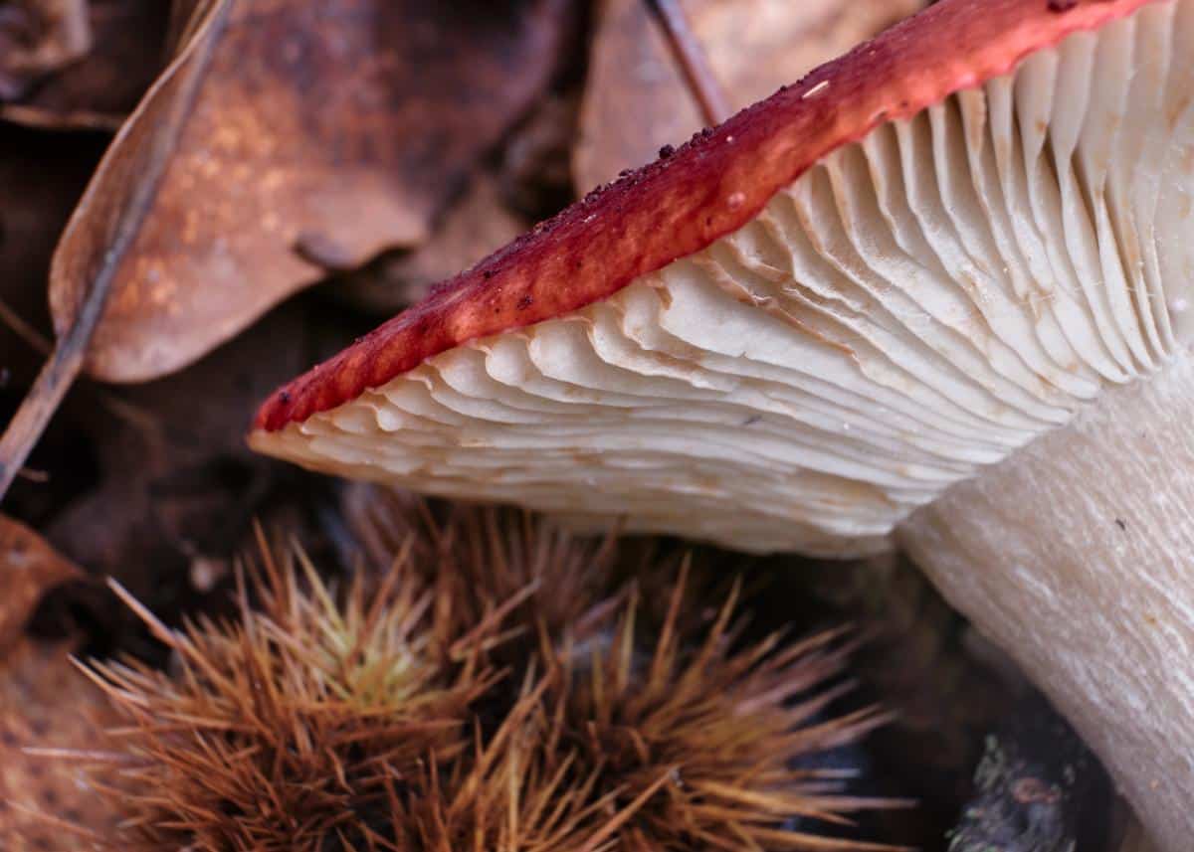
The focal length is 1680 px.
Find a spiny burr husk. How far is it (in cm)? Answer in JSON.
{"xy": [477, 715], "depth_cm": 12.6}
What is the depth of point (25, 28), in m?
0.146
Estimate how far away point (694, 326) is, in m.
0.104
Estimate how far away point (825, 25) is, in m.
0.164
